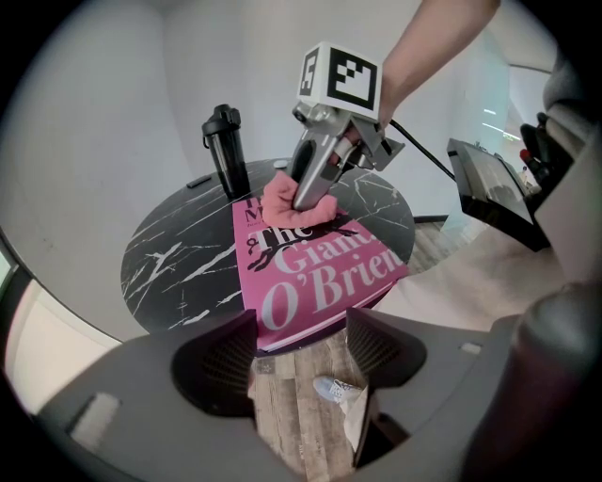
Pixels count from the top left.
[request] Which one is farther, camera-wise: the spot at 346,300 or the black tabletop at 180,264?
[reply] My answer is the black tabletop at 180,264.
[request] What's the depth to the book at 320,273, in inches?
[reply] It's roughly 5 in from the lens.
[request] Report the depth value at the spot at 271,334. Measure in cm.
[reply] Its depth is about 9 cm.
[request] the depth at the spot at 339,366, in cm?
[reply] It's roughly 57 cm from the lens.
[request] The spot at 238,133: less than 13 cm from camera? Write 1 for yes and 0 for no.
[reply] 0
